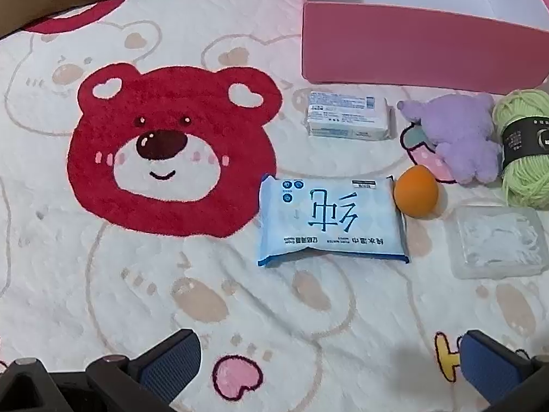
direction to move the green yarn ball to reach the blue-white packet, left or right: left
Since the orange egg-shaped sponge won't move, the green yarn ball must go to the left in the image to meet it.
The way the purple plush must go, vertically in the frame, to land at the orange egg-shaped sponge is down.
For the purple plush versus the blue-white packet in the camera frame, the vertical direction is up.
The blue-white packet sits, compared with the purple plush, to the left in the photo.
